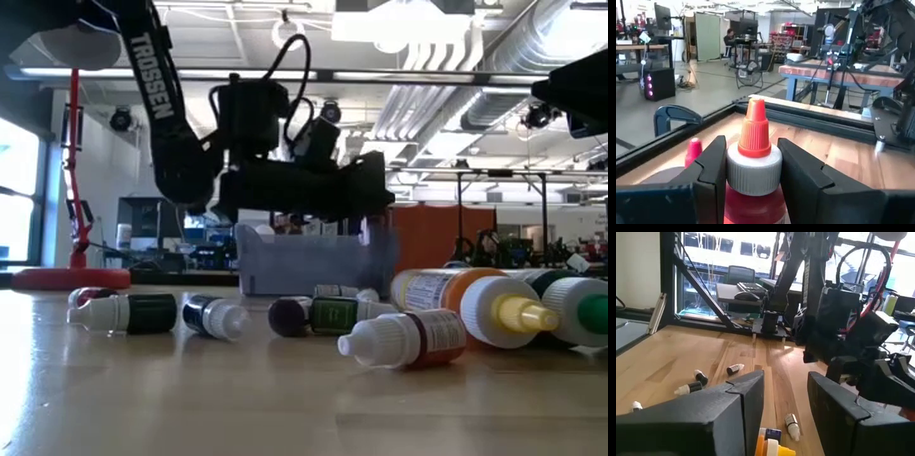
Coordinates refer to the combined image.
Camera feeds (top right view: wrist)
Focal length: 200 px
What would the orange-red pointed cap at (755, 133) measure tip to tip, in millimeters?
26 mm
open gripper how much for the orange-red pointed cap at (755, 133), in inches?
0.5 in
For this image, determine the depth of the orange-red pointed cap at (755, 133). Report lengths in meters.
0.089 m
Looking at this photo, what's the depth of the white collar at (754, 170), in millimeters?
85 mm
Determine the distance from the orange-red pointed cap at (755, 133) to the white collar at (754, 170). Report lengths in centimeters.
1.6 cm
